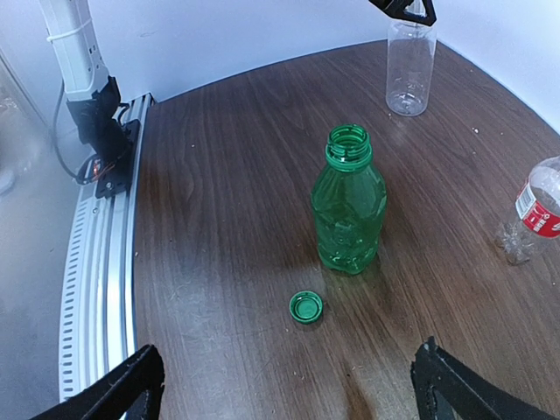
Operator: Any idea how wide the green bottle at (348, 196) is? Tell me briefly.
Robot: Looks like 6 cm.
Operator: Not the length, the width: how wide is the green cap? Tell me briefly.
Robot: The green cap: about 3 cm.
Operator: Report the depth value at the short bottle at (529, 227). Tell me briefly.
Robot: Depth: 21 cm.
Operator: The green cap and the green bottle at (348, 196): which of them is farther from the lens? Tell me briefly.
Robot: The green cap is the more distant one.
